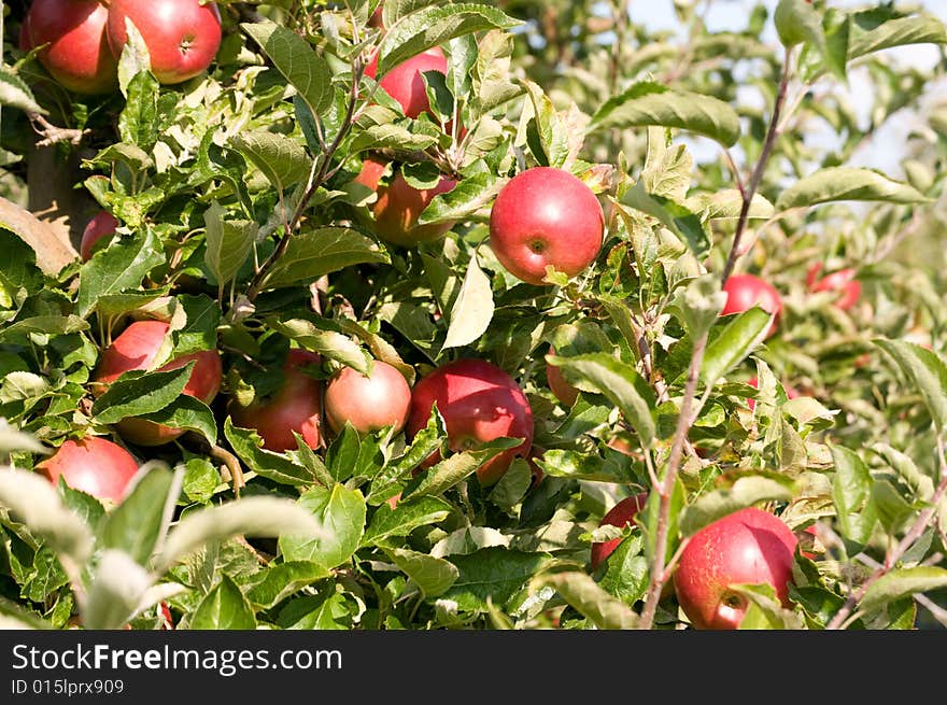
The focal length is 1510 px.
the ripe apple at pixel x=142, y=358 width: 8 centimetres.
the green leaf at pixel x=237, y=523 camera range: 74 centimetres.
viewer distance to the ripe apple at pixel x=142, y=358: 105 centimetres.
